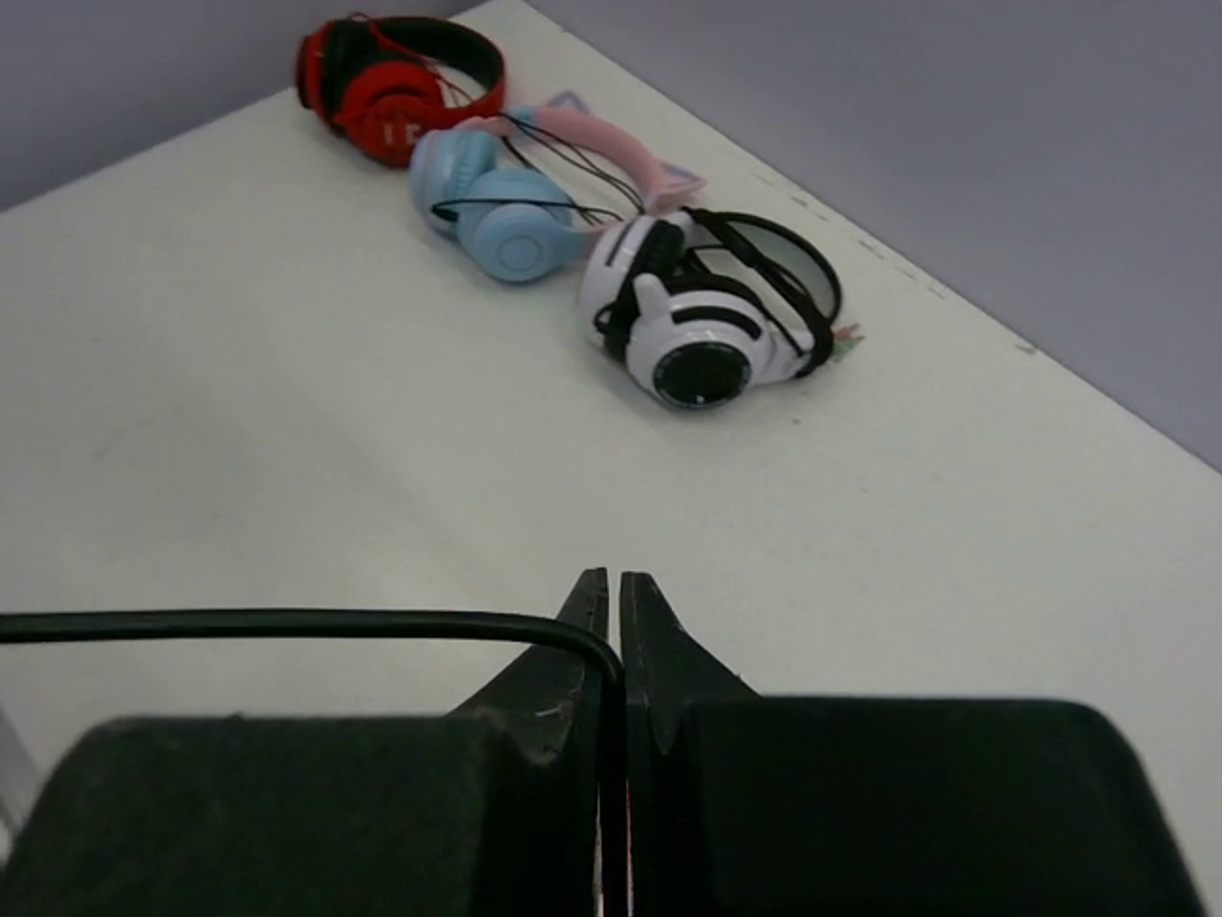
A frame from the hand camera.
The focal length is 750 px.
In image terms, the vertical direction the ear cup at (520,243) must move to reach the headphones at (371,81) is up.
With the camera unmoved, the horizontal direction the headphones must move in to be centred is right.
